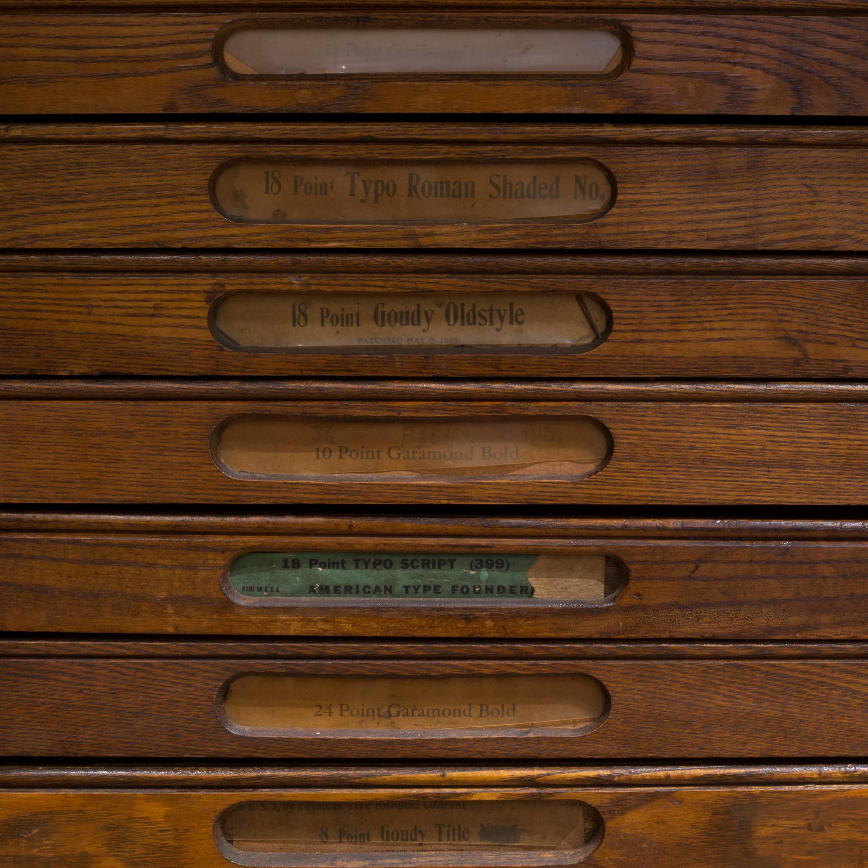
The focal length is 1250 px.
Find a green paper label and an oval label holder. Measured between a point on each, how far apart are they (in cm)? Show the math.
Green paper label: at (383, 574), depth ≈ 40.9 cm
Oval label holder: at (420, 53), depth ≈ 38.8 cm
Offset across the image ≈ 16.5 cm
Depth offset = 40.9 - 38.8 = 2.1 cm
Distance = √(offset across the image² + depth offset²) = √(16.5² + 2.1²) = 16.6 cm
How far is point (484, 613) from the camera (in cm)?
40.9
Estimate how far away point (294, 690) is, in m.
0.415
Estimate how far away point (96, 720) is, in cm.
41.0
